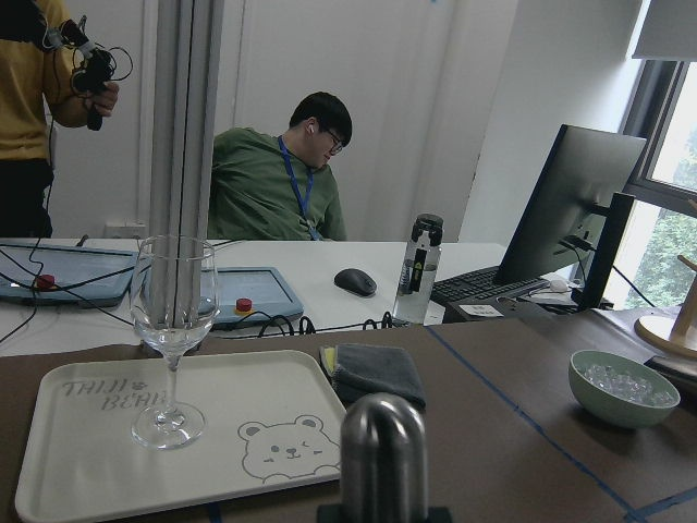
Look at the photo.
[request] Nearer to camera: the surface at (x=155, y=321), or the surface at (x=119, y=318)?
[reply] The surface at (x=155, y=321)
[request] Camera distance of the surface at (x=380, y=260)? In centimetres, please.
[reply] 144.6 cm
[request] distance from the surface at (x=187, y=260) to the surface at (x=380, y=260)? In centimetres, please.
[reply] 100.8 cm
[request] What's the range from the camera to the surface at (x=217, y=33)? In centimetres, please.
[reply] 50.9 cm
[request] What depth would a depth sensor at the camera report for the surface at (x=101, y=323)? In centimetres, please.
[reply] 89.2 cm
